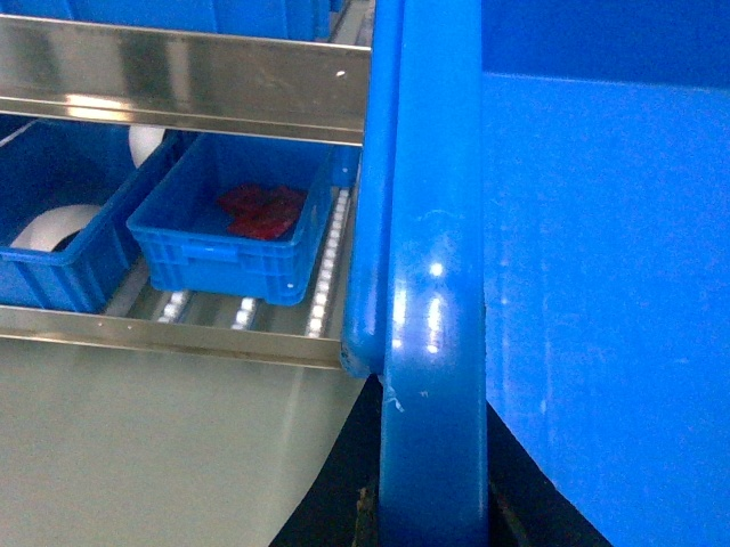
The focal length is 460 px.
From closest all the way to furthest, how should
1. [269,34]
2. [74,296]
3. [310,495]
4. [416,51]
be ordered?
[310,495], [416,51], [269,34], [74,296]

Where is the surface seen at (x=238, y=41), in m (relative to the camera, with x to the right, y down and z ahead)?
(-0.122, -0.217, 0.411)

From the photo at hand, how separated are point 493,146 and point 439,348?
213 mm

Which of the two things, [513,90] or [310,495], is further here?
[513,90]

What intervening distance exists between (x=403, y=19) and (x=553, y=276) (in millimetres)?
181

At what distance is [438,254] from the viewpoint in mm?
75

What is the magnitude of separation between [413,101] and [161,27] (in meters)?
0.425

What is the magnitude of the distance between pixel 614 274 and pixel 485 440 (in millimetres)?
203

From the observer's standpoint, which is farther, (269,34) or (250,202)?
(250,202)

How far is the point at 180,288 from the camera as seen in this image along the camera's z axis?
921 mm

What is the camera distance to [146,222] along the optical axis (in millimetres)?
863

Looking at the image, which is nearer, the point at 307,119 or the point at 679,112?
the point at 679,112

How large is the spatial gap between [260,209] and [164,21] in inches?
27.19

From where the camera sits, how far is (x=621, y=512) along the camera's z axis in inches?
8.01

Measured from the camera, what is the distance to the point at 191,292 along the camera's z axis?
0.944 meters

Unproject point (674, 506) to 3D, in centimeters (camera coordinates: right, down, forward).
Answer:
(13.4, 10.0, 20.4)

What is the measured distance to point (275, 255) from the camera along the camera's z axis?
83.6 cm

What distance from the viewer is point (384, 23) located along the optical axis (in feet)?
0.308

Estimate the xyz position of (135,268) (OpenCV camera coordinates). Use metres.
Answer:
(-0.492, -0.030, 0.939)

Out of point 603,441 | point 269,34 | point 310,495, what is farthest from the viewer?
point 269,34

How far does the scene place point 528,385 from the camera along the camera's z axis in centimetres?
22.2

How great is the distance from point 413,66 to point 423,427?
6.5cm

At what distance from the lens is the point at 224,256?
837 mm
